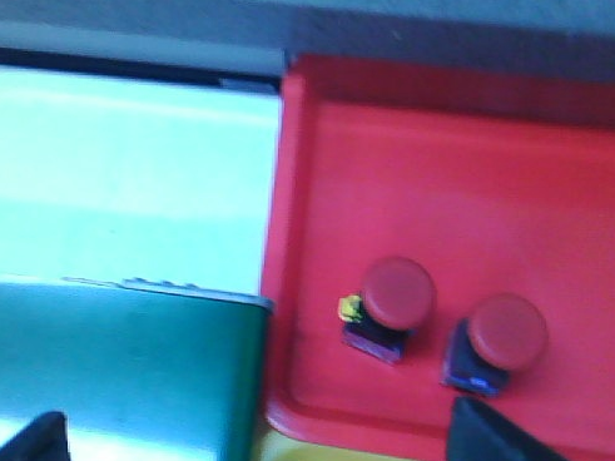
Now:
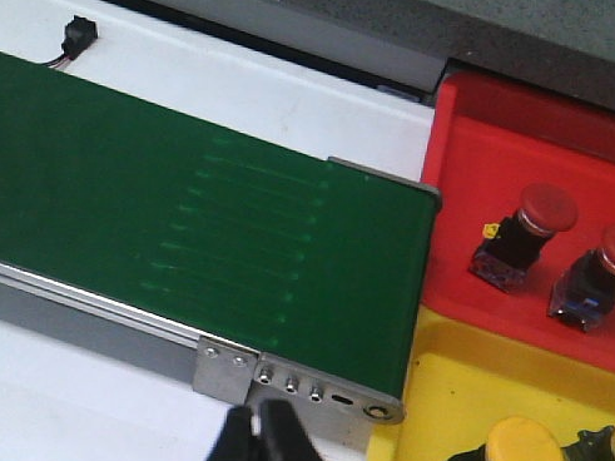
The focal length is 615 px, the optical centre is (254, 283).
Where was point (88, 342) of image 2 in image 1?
out of view
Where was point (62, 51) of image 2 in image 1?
out of view
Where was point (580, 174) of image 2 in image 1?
[484, 158]
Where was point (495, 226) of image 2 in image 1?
[355, 301]
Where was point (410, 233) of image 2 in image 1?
[225, 373]
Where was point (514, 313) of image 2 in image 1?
[398, 388]
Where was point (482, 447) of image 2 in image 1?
out of view
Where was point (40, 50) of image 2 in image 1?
out of view
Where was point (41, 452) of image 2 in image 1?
out of view
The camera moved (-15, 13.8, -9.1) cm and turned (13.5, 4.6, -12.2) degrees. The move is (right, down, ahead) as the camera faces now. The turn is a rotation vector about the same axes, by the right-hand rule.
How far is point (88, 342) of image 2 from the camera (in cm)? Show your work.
Same point in image 1: out of view, so can't triangulate
Depth by eye ~ 38.7 cm
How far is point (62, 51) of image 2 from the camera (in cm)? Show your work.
Same point in image 1: out of view, so can't triangulate
Depth by eye ~ 52.8 cm
